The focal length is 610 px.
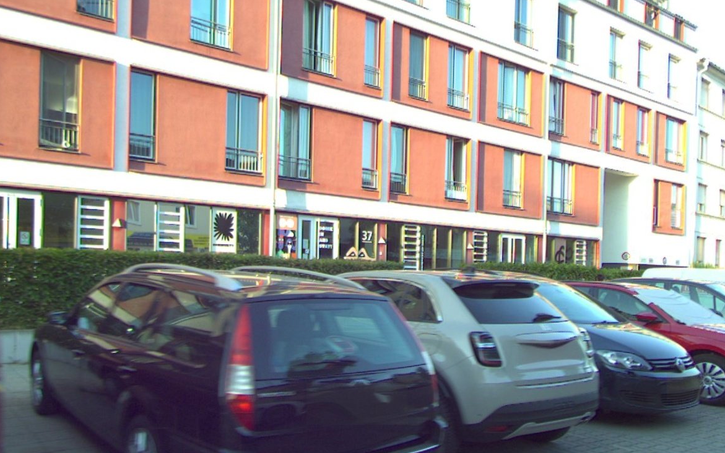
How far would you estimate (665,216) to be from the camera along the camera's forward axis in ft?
123

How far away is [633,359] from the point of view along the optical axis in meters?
6.92

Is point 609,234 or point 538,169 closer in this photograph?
point 538,169

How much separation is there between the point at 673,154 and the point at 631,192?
5.16m

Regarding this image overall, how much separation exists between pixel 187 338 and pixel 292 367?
2.27 ft

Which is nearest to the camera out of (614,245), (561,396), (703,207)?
(561,396)

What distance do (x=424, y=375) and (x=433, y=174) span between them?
68.0 ft

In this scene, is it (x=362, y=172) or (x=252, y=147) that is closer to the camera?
(x=252, y=147)

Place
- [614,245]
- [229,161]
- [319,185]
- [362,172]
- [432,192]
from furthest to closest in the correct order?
[614,245] → [432,192] → [362,172] → [319,185] → [229,161]

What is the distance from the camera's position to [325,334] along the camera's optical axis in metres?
3.65

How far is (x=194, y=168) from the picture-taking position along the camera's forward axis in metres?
17.5

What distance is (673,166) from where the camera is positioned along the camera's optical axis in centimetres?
3781

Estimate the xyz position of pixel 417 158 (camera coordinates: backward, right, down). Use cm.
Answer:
(-2391, 200, -246)

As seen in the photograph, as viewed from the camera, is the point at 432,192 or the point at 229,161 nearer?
the point at 229,161

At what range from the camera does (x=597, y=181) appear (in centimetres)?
3237

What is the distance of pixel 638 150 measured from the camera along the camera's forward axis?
35.6 metres

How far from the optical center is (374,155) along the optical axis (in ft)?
74.0

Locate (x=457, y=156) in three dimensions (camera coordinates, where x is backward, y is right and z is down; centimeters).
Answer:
(-2581, 374, -269)

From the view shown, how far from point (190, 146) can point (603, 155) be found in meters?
22.7

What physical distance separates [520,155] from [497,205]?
2.65 meters

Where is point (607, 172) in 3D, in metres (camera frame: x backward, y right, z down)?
(-35.79, 13.13, -2.71)

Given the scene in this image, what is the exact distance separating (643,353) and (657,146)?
32868 millimetres

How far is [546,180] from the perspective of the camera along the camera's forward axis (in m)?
29.8
